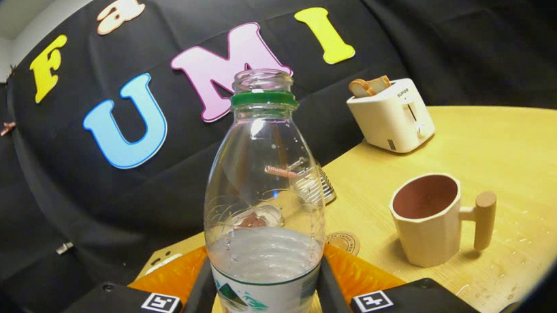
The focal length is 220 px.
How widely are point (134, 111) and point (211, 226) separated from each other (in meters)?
0.72

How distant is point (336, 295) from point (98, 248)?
100.9cm

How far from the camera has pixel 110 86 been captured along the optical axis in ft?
1.94

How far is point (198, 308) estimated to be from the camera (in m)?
0.07

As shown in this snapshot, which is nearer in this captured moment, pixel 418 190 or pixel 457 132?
pixel 418 190

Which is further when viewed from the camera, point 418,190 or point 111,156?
point 111,156

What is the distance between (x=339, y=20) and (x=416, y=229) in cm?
92.8

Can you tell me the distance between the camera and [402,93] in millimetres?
407

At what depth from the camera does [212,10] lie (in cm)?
64.4

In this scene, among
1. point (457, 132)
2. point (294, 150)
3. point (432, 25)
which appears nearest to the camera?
point (294, 150)

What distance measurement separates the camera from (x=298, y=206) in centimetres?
9.6

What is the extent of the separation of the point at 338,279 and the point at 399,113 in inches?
16.88

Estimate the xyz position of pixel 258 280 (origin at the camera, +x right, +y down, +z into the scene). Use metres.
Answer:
(-0.009, 0.065, 0.087)

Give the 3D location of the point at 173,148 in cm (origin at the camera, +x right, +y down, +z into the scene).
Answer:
(-33.4, -2.8, 65.4)

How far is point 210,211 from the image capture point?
9.9 cm

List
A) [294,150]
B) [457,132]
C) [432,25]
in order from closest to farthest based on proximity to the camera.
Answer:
[294,150]
[457,132]
[432,25]

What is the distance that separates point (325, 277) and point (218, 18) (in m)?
0.89

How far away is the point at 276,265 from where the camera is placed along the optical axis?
3.53 inches

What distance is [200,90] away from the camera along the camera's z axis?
656 mm

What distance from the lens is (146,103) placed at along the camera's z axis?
62.4 cm

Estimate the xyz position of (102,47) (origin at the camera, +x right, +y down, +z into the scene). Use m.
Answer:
(-0.697, -0.499, 0.569)

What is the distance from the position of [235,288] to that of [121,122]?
754 mm
